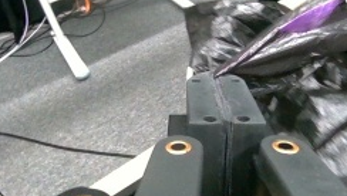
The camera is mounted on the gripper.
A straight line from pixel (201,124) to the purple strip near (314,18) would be ten centimetres long.
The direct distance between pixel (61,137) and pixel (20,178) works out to twenty-one centimetres.
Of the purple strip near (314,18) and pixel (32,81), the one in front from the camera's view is the purple strip near (314,18).
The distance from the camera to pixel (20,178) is one hundred twenty centimetres.
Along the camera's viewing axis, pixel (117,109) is one hundred thirty-six centimetres out.
